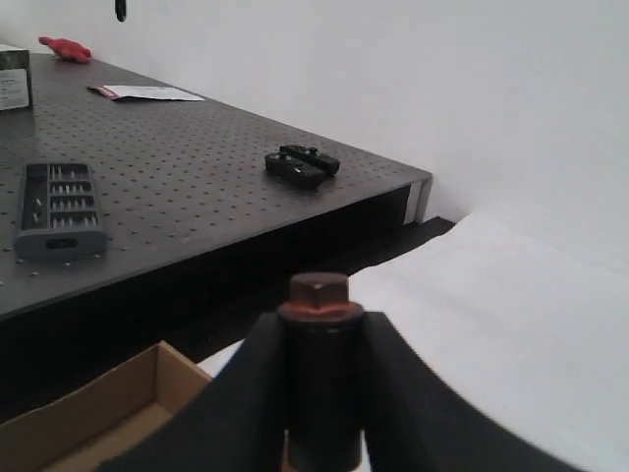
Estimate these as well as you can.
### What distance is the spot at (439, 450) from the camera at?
6.3 cm

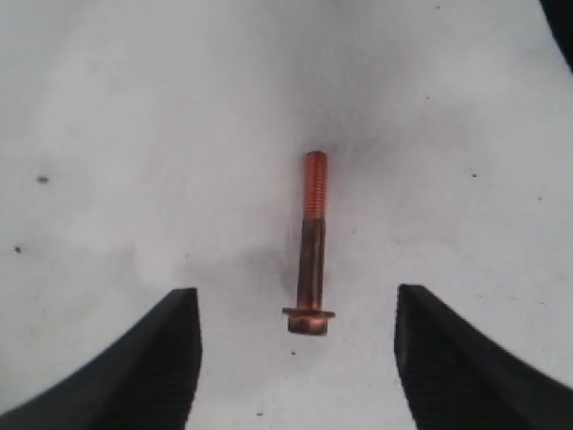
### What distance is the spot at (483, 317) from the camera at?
20.6 cm

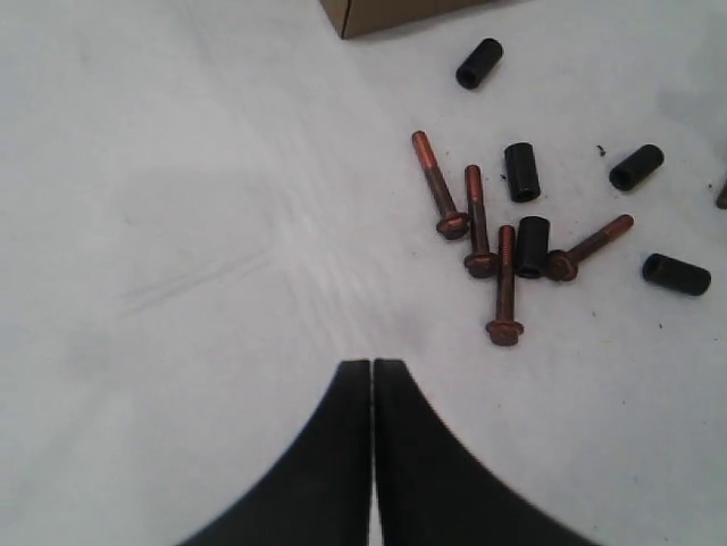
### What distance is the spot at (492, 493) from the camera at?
7.0 cm

